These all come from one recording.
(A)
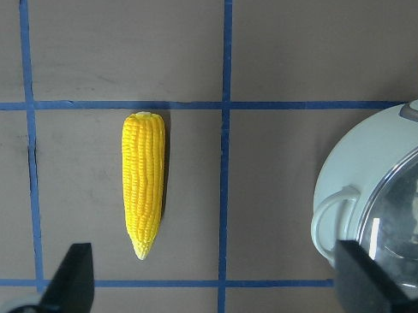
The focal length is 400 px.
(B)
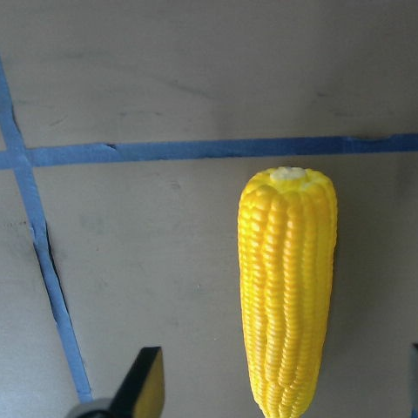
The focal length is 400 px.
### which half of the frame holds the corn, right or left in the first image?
Left.

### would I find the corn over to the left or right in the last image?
Right.

